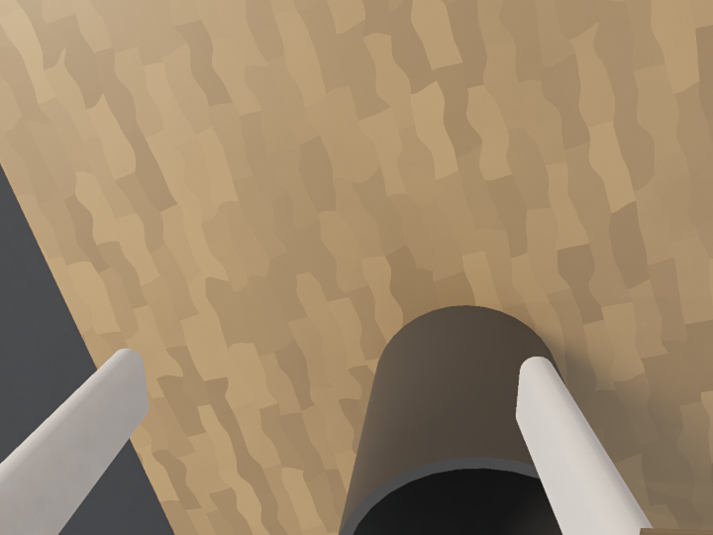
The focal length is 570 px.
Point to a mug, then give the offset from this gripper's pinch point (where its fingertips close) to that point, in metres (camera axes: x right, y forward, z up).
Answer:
(449,425), offset (0.029, 0.035, -0.018)

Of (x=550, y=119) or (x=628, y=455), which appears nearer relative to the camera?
(x=550, y=119)

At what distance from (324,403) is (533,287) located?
0.337 ft

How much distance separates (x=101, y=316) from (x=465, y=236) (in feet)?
0.538

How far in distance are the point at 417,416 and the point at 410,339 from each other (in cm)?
6.0

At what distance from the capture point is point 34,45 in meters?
0.226

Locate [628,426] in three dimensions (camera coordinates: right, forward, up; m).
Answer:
(0.112, 0.237, -0.066)

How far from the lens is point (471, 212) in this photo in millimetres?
221

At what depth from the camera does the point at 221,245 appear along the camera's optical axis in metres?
0.239

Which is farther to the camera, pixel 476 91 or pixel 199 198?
pixel 199 198

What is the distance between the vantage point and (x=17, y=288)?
4.092ft

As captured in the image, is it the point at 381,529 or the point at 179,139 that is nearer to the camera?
the point at 381,529

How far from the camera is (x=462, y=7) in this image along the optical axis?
0.201 metres

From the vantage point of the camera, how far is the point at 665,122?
0.203 meters

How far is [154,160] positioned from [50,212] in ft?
0.178

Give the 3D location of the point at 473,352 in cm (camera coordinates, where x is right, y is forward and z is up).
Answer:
(3.9, 18.9, -2.8)

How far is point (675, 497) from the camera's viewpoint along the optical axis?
0.799 feet

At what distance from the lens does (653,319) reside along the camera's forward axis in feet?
0.732
